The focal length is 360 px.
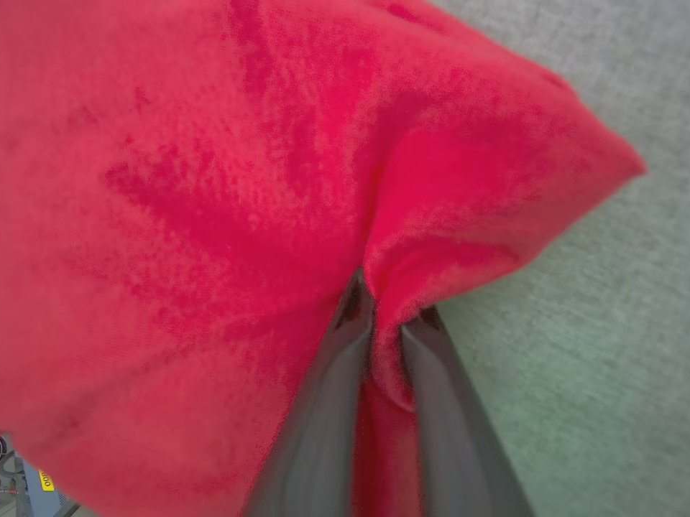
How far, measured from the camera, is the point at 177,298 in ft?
0.351

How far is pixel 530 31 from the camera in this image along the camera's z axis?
75mm

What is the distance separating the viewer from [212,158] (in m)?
0.101

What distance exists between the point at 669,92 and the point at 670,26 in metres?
0.013

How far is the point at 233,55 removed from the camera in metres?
0.097

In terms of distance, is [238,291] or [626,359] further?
[238,291]

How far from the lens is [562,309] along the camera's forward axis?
0.259 ft

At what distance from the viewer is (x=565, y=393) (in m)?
0.083

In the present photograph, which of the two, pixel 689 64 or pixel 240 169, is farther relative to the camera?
pixel 240 169

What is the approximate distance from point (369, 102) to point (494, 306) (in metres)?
0.059

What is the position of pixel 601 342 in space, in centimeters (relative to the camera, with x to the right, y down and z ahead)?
(6.1, 2.0, 7.8)

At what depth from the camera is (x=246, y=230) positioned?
0.101m

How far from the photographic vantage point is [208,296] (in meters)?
0.105

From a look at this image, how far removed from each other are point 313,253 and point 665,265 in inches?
3.29

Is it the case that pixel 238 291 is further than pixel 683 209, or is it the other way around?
pixel 238 291

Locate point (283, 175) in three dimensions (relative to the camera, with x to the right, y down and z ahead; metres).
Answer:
(-0.016, -0.023, 0.097)

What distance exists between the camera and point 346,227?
0.314ft

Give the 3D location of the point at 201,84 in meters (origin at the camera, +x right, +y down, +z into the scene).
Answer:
(-0.040, -0.049, 0.101)

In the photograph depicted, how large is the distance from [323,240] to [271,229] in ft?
0.048
